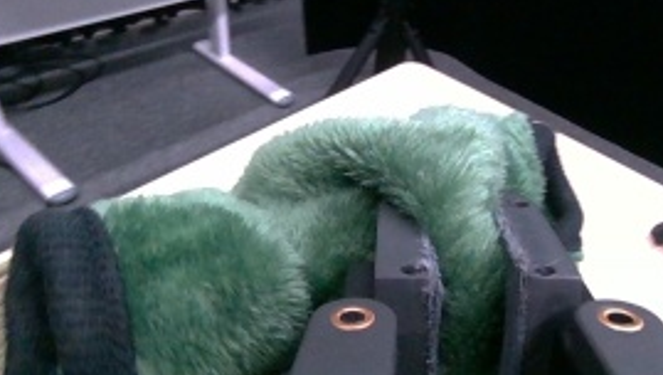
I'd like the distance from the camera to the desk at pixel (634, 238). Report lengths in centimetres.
53.2 cm
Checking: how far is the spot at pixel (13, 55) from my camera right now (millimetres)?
1919 mm
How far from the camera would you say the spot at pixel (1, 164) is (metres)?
1.553 m
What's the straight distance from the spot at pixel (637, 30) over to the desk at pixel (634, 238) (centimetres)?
89.6 cm
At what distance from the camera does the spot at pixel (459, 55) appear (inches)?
67.4 in
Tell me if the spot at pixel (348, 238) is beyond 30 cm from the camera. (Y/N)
N
